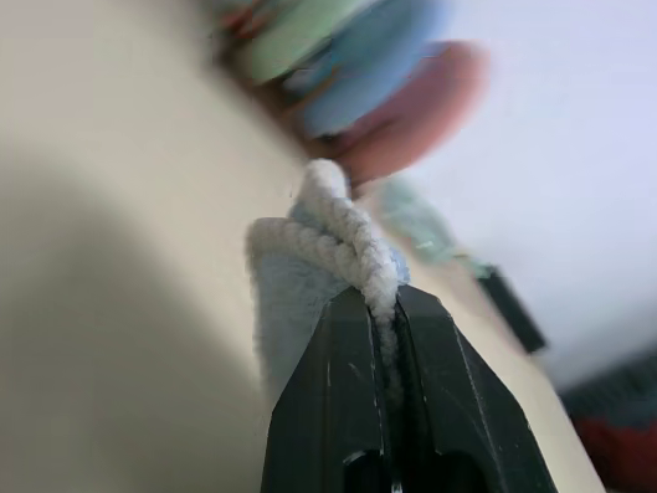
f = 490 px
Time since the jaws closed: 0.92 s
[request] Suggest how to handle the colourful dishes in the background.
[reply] Grip gently by the rim, one at a time.
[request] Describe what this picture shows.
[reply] A dark gripper pinches a pale blue-grey cloth with a white rope-like edge above a cream surface, with blurry green, blue and pink dishes standing in the background.
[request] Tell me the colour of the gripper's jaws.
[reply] The gripper's jaws are black.
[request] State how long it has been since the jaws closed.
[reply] 0.92 s
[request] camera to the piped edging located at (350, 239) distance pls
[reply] It's about 96 mm away.
